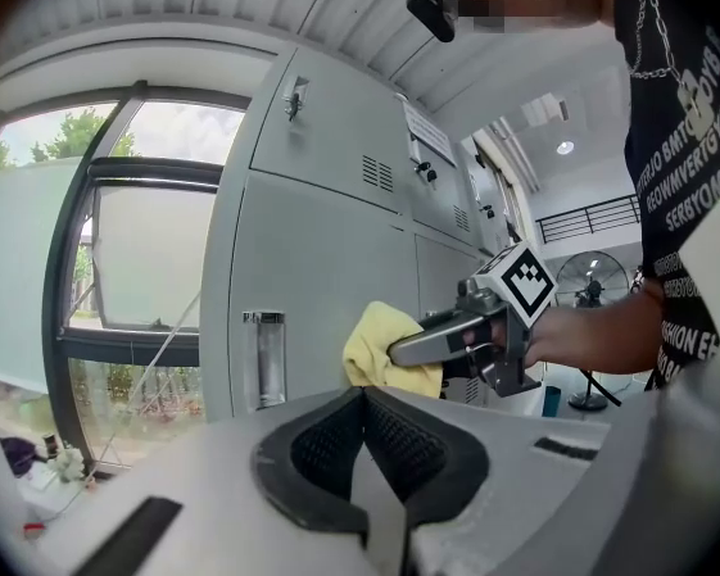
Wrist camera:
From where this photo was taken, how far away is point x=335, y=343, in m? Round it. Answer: About 0.24 meters from the camera.
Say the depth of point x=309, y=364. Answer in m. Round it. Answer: 0.21 meters.
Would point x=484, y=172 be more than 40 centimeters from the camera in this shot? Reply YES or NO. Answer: YES
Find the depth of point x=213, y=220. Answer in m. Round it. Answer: 0.18 meters.
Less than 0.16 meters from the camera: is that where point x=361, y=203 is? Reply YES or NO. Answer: NO
